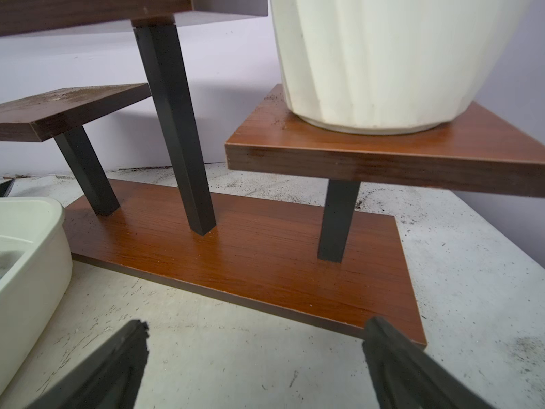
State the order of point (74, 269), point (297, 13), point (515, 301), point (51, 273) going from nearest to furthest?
point (297, 13), point (51, 273), point (515, 301), point (74, 269)

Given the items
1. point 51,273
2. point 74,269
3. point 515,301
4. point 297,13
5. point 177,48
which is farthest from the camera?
point 74,269

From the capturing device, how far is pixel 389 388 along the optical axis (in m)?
0.084

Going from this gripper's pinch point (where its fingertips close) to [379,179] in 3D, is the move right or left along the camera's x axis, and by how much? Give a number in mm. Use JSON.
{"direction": "right", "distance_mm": 59}

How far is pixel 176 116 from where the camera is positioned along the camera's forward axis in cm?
19.5

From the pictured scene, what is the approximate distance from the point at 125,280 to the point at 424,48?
1.005ft

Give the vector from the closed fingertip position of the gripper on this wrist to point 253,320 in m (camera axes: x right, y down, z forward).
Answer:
(-0.012, 0.053, 0.122)

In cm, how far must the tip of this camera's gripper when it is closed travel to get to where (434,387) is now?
5.9

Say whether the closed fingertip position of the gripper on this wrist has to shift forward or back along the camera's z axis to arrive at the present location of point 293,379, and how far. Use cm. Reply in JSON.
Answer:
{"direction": "forward", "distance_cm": 8.7}

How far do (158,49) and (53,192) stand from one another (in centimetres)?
40.3

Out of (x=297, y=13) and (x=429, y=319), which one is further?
(x=429, y=319)

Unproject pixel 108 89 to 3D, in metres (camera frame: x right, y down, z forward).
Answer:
(-0.200, -0.130, 0.261)

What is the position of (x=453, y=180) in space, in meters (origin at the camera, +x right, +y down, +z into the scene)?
(0.081, -0.010, 0.110)

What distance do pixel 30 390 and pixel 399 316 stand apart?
30.4cm

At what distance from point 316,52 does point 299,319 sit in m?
0.195

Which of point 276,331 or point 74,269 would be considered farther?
point 74,269

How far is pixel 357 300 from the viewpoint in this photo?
21.7 cm

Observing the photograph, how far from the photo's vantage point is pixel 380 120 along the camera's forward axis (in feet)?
0.383

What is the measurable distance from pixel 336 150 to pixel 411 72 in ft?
0.136

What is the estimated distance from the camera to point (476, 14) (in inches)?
3.51

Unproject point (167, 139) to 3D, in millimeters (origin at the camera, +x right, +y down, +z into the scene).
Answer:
(-102, -59, 212)

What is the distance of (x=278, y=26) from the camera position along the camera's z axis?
121mm

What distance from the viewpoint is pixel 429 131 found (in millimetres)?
126

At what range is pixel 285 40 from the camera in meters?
0.123

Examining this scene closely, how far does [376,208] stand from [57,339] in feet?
1.283

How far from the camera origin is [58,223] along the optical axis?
202 mm

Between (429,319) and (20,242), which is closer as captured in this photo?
(429,319)
